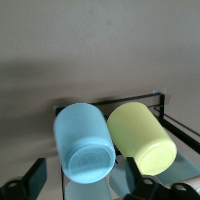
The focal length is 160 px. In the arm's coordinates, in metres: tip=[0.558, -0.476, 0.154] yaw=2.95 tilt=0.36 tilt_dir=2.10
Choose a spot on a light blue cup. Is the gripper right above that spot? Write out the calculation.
Light blue cup: at (84, 146)
Going straight down, the gripper lands at: (86, 161)
Error right in the picture ≈ 0.000 m
Error up in the picture ≈ 0.017 m
Picture right, in the arm's axes = (cos(yaw), sin(yaw)) = (cos(2.95), sin(2.95)) = (-0.982, 0.190)
Picture up, in the arm's axes = (-sin(yaw), cos(yaw)) = (-0.190, -0.982)
Move = error right × picture right + error up × picture up = 0.000 × (-0.982, 0.190) + 0.017 × (-0.190, -0.982) = (-0.003, -0.017) m
Target = tip + move = (0.558, -0.476) + (-0.003, -0.017) = (0.555, -0.493) m
Length of the move = √((-0.003)² + (-0.017)²) = 0.017 m
Lined up (within 0.02 m)? 0.017 < 0.02, so yes
